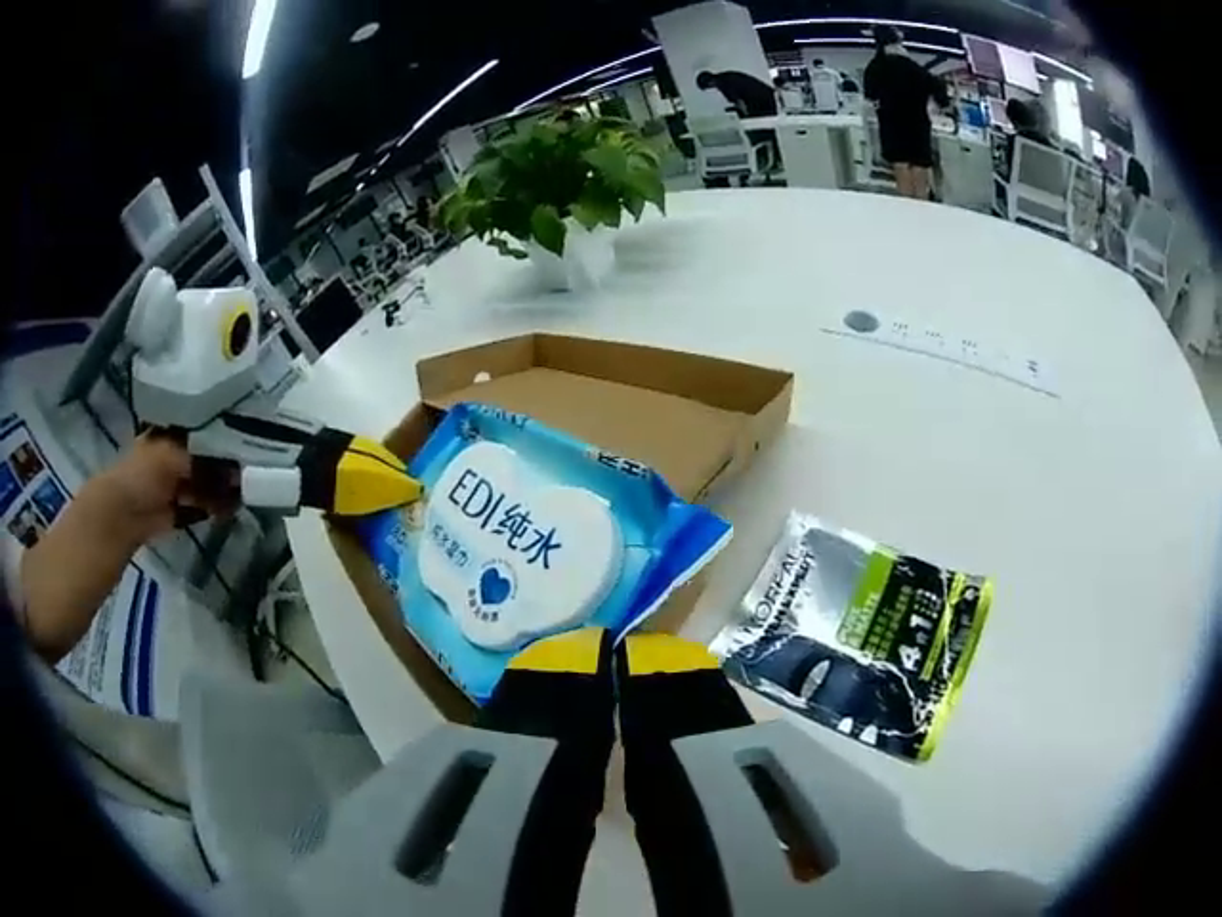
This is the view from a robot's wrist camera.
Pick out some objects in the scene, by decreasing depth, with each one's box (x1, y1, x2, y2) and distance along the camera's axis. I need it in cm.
white office chair: [346, 269, 393, 311], 462.7 cm
white office chair: [687, 113, 771, 181], 238.4 cm
computer monitor: [283, 277, 363, 357], 206.8 cm
white office chair: [855, 111, 894, 185], 175.3 cm
green potted plant: [439, 113, 664, 288], 48.4 cm
open cardboard box: [328, 334, 792, 722], 31.0 cm
silver black snack pouch: [710, 512, 993, 760], 17.7 cm

